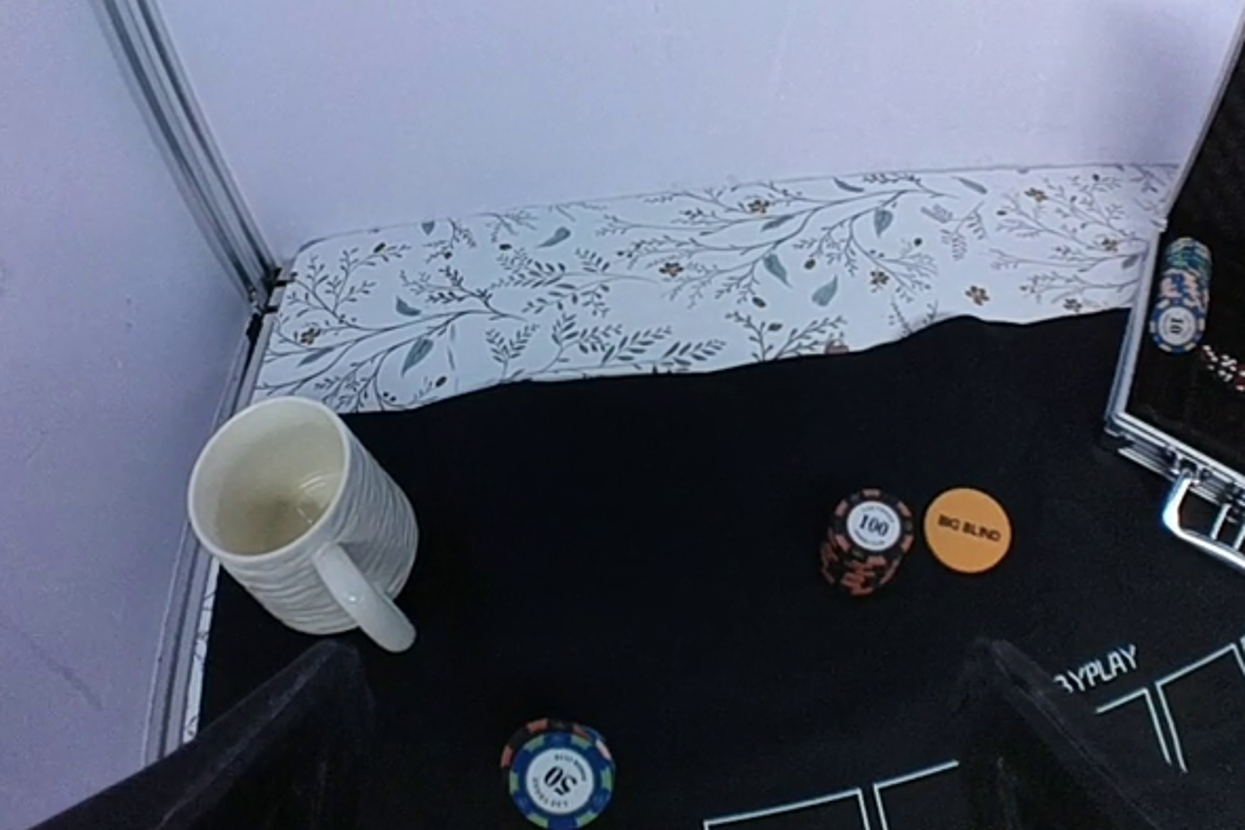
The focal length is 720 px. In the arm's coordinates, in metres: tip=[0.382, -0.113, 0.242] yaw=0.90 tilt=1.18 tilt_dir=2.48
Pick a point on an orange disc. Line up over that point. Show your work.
Orange disc: pixel (967, 527)
Spot straight below the gripper: (675, 806)
Gap right in the picture ≈ 0.155 m
Gap up in the picture ≈ 0.131 m
Picture right, in the arm's axes = (cos(yaw), sin(yaw)) = (cos(0.90), sin(0.90)) = (0.622, 0.783)
Picture up, in the arm's axes = (-sin(yaw), cos(yaw)) = (-0.783, 0.622)
Move = gap right × picture right + gap up × picture up = 0.155 × (0.622, 0.783) + 0.131 × (-0.783, 0.622) = (-0.006, 0.203) m
Goal = tip + move = (0.382, -0.113) + (-0.006, 0.203) = (0.376, 0.090) m
Length of the move = √((-0.006)² + 0.203²) = 0.203 m
Lined up already (within 0.02 m)? 0.203 ≥ 0.02, so no
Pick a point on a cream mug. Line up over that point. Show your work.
Cream mug: pixel (293, 506)
Spot straight below the gripper: (675, 806)
Gap right in the picture ≈ -0.210 m
Gap up in the picture ≈ 0.141 m
Picture right, in the arm's axes = (cos(yaw), sin(yaw)) = (cos(0.90), sin(0.90)) = (0.622, 0.783)
Picture up, in the arm's axes = (-sin(yaw), cos(yaw)) = (-0.783, 0.622)
Move = gap right × picture right + gap up × picture up = -0.210 × (0.622, 0.783) + 0.141 × (-0.783, 0.622) = (-0.241, -0.077) m
Goal = tip + move = (0.382, -0.113) + (-0.241, -0.077) = (0.141, -0.190) m
Length of the move = √((-0.241)² + (-0.077)²) = 0.253 m
Lined up already (within 0.02 m)? 0.253 ≥ 0.02, so no
